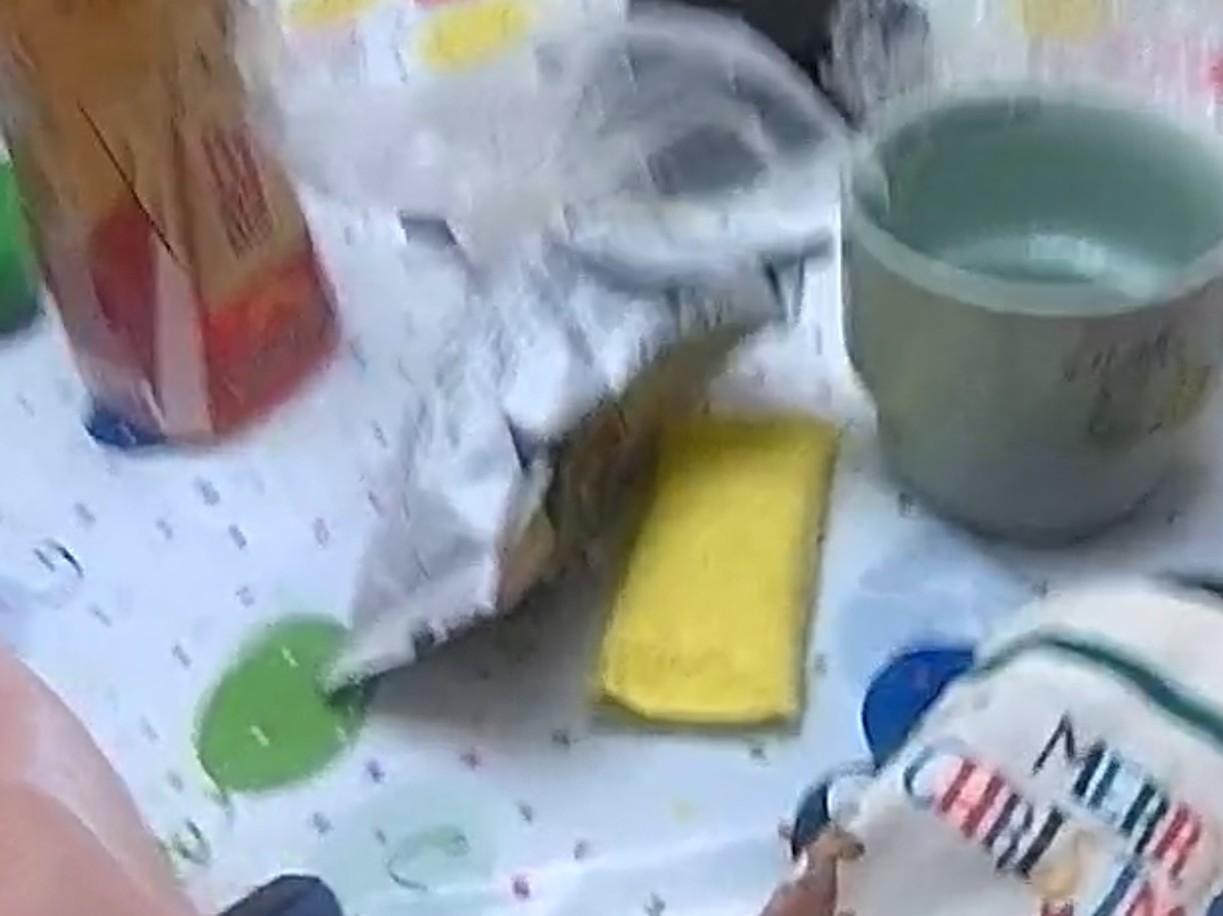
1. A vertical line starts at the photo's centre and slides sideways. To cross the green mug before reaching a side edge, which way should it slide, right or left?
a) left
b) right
b
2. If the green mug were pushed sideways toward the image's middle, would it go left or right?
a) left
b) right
a
